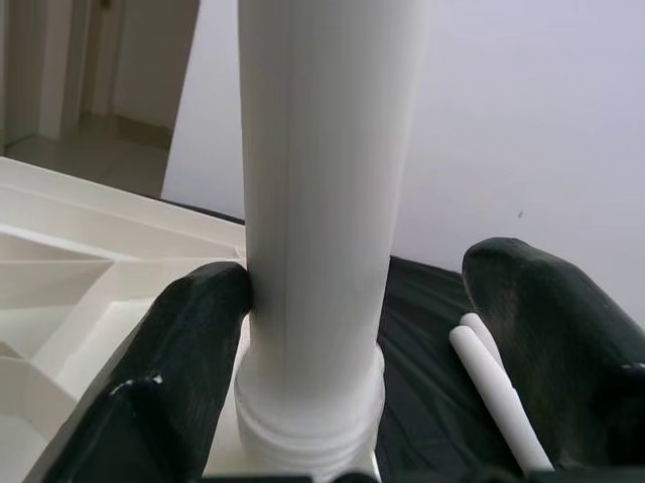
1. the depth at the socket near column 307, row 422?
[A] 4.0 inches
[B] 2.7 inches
[A]
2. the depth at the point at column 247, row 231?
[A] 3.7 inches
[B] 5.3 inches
[A]
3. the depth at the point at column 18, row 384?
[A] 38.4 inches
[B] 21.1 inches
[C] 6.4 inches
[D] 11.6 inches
[C]
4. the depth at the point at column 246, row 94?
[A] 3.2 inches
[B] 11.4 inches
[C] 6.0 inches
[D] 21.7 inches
[A]
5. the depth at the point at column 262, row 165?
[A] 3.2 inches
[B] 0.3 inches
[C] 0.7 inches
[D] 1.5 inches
[A]
